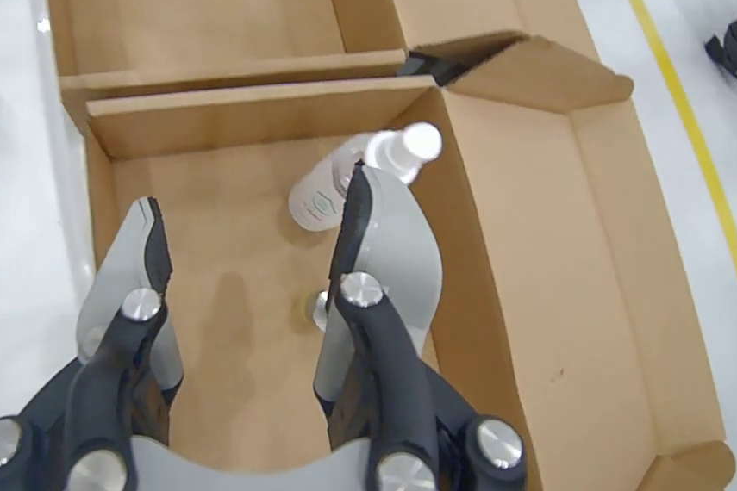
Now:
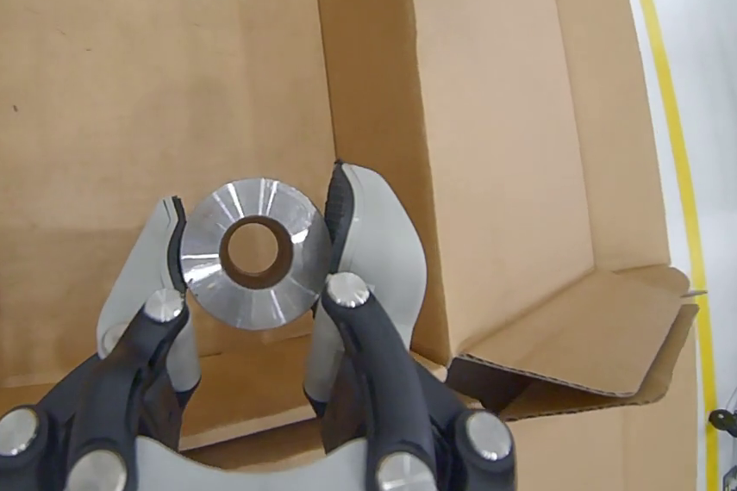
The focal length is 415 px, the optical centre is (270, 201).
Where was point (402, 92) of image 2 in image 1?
out of view
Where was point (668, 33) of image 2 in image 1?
[654, 11]
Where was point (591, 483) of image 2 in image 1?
[562, 216]
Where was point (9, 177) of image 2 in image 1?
[133, 0]
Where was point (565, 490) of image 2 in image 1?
[528, 191]
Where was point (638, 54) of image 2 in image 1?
out of view
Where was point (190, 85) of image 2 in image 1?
out of view
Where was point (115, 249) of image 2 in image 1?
[196, 41]
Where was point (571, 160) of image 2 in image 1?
[507, 8]
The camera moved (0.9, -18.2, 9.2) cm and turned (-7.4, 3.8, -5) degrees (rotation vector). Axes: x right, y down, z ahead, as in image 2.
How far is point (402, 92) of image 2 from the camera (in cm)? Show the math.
In image 1: out of view, so can't triangulate
Depth ≈ 17.0 cm
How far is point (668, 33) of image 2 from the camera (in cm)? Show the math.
In image 1: (654, 11)
Lens distortion: too large to triangulate
Depth ≈ 133.3 cm
